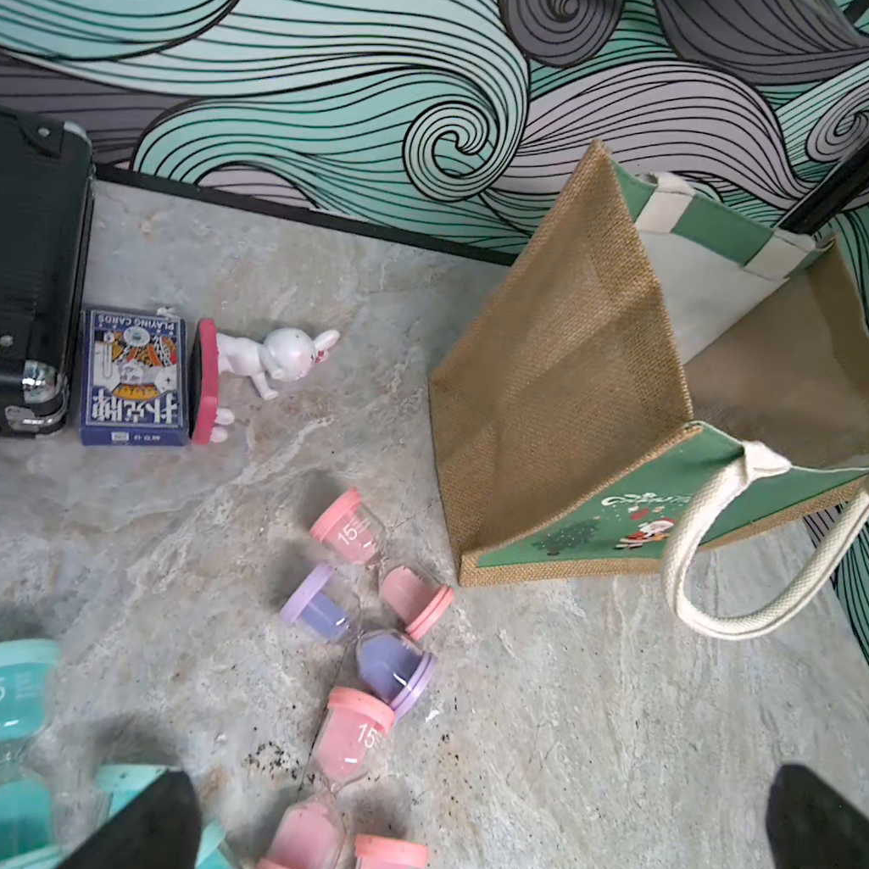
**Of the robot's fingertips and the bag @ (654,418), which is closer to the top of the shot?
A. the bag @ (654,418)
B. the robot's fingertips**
A. the bag @ (654,418)

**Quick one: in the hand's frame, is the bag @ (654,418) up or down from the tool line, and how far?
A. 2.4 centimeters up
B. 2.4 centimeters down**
B. 2.4 centimeters down

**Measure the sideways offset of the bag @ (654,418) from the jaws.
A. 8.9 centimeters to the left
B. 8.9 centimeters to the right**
B. 8.9 centimeters to the right

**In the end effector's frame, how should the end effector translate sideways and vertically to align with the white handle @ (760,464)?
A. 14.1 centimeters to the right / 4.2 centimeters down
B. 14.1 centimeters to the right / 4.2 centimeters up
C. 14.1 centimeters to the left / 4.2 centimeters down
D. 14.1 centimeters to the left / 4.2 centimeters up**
A. 14.1 centimeters to the right / 4.2 centimeters down

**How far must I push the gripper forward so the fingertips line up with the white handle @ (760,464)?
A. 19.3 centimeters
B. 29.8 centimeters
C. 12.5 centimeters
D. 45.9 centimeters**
A. 19.3 centimeters

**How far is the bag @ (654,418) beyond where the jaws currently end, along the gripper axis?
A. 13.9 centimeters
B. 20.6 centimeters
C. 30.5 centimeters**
B. 20.6 centimeters

